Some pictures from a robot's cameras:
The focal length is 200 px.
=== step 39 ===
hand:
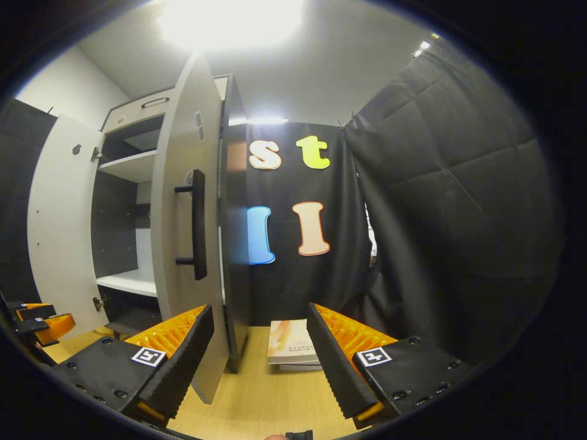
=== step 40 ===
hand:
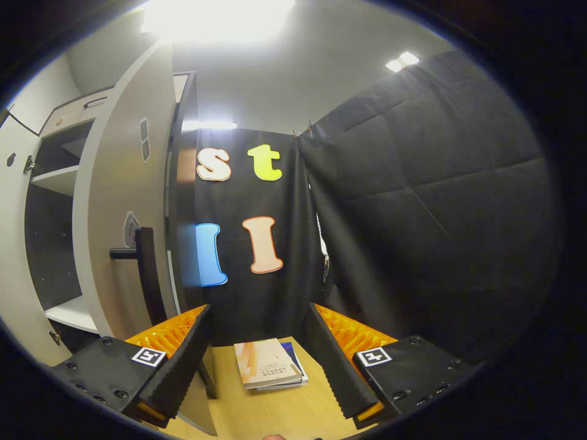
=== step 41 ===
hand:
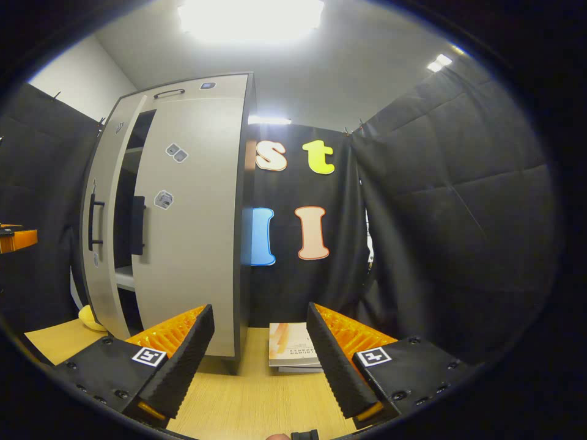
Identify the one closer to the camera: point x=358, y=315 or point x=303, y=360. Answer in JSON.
{"value": "point x=303, y=360"}

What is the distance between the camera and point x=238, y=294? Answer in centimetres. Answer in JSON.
{"value_cm": 39.2}

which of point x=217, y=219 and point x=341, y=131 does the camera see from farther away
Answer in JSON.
{"value": "point x=341, y=131"}

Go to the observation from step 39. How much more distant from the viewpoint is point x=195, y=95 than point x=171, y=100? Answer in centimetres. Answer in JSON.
{"value_cm": 5.8}

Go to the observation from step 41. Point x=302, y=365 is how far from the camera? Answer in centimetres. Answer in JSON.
{"value_cm": 42.9}

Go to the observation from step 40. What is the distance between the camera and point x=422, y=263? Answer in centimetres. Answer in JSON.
{"value_cm": 55.0}

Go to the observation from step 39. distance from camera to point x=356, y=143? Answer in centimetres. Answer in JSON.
{"value_cm": 101.9}

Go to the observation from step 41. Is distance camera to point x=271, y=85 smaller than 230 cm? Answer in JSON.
{"value": true}

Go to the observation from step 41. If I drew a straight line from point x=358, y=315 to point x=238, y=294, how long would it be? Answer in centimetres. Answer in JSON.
{"value_cm": 81.9}

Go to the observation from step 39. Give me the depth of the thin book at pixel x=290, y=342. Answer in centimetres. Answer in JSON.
{"value_cm": 50.0}

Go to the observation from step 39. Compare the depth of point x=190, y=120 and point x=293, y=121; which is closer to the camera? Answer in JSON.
{"value": "point x=190, y=120"}

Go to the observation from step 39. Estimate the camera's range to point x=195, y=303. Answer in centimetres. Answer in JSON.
{"value_cm": 23.5}

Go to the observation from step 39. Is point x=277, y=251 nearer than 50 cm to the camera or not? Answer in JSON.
{"value": false}

